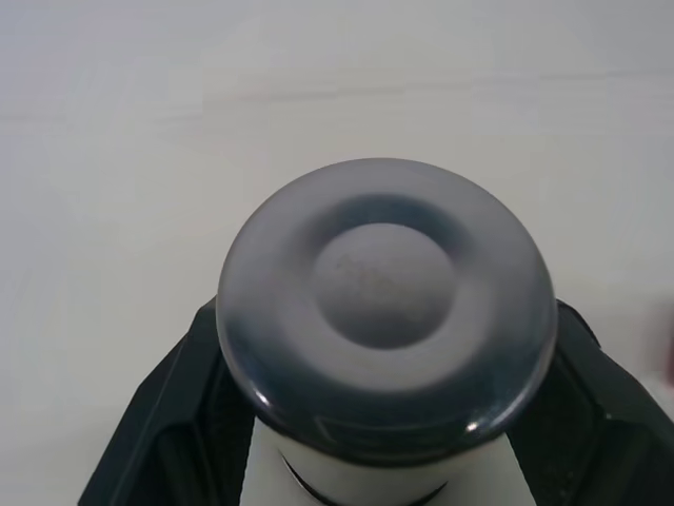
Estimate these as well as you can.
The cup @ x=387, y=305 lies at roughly 6.1 cm from the camera.
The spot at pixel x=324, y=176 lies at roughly 7.2 cm from the camera.
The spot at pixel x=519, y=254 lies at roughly 6.4 cm from the camera.
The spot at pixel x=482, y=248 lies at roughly 6.4 cm from the camera.
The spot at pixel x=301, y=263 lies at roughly 6.3 cm from the camera.
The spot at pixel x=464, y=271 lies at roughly 6.3 cm from the camera.
